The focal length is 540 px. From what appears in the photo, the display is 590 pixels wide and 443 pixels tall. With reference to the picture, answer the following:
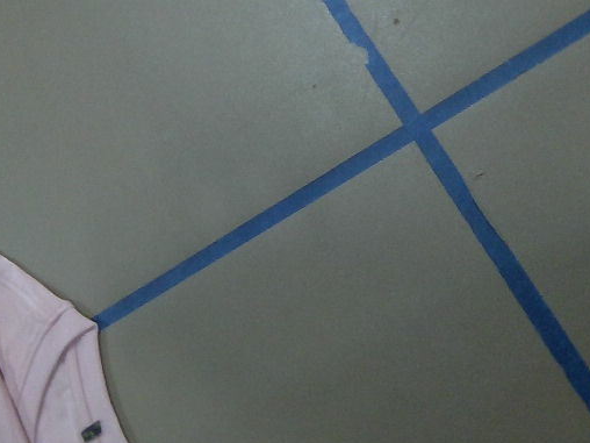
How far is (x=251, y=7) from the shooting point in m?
0.319

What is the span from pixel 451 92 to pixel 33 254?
10.51 inches

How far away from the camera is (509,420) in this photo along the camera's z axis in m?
0.246

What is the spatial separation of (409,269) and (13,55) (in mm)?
308

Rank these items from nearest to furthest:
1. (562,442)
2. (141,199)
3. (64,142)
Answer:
(562,442)
(141,199)
(64,142)

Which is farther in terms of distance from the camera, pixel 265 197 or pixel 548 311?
pixel 265 197

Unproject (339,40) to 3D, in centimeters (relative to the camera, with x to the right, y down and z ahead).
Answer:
(2.5, -10.1, 29.9)

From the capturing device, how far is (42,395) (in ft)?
1.035

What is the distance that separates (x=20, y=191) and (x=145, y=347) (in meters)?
0.139

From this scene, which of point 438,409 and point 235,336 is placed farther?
point 235,336

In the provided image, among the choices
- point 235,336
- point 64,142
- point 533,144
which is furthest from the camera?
point 64,142

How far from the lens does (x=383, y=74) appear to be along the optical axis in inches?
11.35

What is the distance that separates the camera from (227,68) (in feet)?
1.039

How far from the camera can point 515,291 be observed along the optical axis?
0.833 ft

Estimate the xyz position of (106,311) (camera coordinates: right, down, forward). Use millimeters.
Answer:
(-111, 53, 313)

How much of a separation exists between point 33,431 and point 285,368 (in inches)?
6.36

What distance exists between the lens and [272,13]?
31.4cm

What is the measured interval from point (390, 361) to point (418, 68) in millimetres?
150

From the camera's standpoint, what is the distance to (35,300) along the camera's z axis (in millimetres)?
328

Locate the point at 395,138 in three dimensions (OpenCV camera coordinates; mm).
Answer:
(52, -43, 281)

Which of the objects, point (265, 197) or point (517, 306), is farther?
point (265, 197)

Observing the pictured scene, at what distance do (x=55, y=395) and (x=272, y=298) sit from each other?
5.77 inches

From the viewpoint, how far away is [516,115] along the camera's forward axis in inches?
10.48
